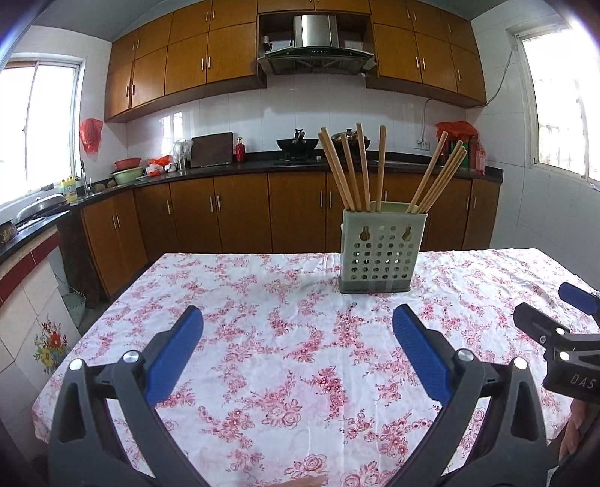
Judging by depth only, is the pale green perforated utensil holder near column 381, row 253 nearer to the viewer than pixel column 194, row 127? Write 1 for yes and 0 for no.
1
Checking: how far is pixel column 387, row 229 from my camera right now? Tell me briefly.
Pixel column 387, row 229 sits 32.2 cm from the camera.
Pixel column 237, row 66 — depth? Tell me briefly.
Relative to the camera, pixel column 237, row 66 sits at a depth of 128.8 cm.
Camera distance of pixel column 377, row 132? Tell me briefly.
Pixel column 377, row 132 has a depth from the camera of 177.9 cm.
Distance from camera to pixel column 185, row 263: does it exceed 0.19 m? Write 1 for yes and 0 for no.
1
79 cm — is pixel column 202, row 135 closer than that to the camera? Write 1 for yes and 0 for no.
0
